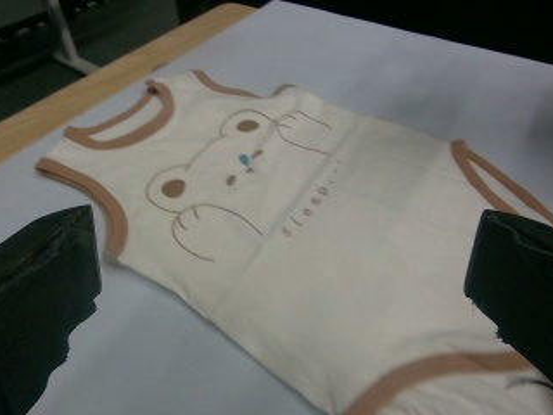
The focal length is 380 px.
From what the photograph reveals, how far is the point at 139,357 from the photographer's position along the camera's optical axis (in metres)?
0.23

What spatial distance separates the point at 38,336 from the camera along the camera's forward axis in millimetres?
63

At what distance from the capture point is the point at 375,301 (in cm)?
26.1

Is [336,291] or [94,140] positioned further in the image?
[94,140]

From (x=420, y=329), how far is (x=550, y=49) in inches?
20.73

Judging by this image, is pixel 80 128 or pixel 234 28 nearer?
pixel 80 128

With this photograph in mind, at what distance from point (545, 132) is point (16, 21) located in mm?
1932

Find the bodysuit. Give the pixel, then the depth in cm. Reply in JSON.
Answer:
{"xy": [313, 225], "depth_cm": 30.3}

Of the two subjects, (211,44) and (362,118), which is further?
(211,44)

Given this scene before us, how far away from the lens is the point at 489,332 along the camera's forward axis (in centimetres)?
24.8

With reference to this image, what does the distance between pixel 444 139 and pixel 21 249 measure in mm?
395

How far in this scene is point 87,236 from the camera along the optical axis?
78 mm

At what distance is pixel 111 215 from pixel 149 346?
120 millimetres

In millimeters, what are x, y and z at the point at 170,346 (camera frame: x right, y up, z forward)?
(-68, -88, 233)

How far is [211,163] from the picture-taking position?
0.35 metres

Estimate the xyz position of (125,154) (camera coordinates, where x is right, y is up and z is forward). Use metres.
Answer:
(-0.146, 0.051, 0.352)

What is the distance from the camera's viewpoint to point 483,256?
8.6cm

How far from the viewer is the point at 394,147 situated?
37.3 centimetres
